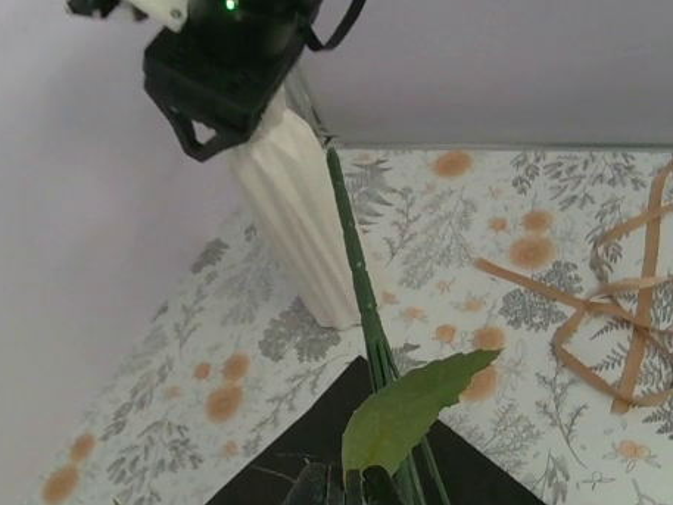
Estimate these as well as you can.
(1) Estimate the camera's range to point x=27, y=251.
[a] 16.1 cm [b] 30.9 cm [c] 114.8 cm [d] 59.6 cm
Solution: [d]
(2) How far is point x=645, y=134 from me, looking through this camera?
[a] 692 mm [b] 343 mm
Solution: [a]
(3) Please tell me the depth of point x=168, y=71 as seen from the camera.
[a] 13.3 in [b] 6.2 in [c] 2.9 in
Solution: [a]
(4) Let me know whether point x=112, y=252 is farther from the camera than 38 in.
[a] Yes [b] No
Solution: [b]
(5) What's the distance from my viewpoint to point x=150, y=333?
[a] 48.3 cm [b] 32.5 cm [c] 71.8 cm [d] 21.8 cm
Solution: [c]
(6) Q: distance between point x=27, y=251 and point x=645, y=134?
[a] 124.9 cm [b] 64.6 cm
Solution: [b]
